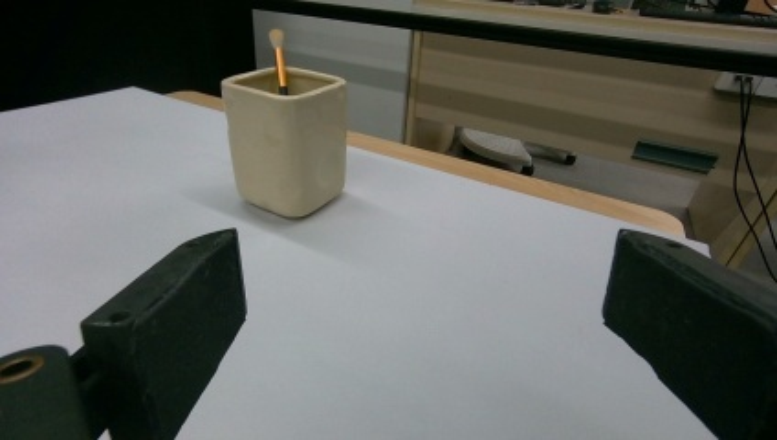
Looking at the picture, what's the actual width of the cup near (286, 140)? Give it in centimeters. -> Somewhere near 9.4 cm.
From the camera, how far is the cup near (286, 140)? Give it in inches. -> Looks like 11.6 in.
